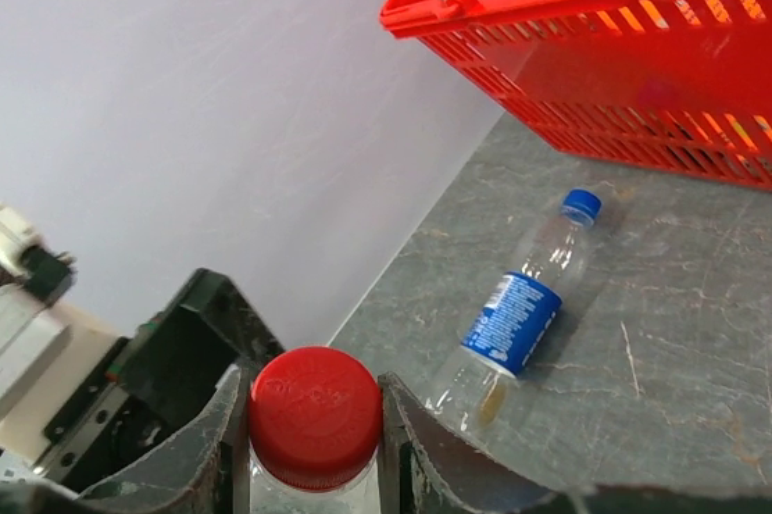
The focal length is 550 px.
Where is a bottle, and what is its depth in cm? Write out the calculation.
Pixel: (471, 386)
Edges: (493, 294), (546, 327)
Span in the image = sqrt((546 - 493)^2 + (327 - 294)^2) = 62 px
Physical span ≈ 5.1 cm
Distance from the camera = focal length * physical span / span in the image = 550 * 5.1 / 62 = 45.2 cm
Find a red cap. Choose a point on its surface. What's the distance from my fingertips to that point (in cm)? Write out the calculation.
Where the fingertips would meet: pixel (317, 384), depth ≈ 14.9 cm
Red cap: pixel (317, 402), depth ≈ 12.3 cm
Forward = object depth - fingertip depth = 12.3 - 14.9 = -2.6 cm
Right of the fingertips ≈ 0.0 cm
Down from the fingertips ≈ 0.1 cm
Distance = sqrt(forward^2 + right^2 + down^2) = sqrt((-2.6)^2 + 0.0^2 + 0.1^2) = 2.6 cm
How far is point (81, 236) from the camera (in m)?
0.684
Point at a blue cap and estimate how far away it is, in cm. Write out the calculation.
Pixel: (579, 200)
Edges: (565, 198), (600, 208)
Span in the image = sqrt((600 - 565)^2 + (208 - 198)^2) = 36 px
Physical span ≈ 3.0 cm
Distance from the camera = focal length * physical span / span in the image = 550 * 3.0 / 36 = 45.8 cm
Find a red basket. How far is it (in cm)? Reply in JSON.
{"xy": [647, 75], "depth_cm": 32.9}
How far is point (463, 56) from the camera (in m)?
0.468
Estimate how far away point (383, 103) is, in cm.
72.4
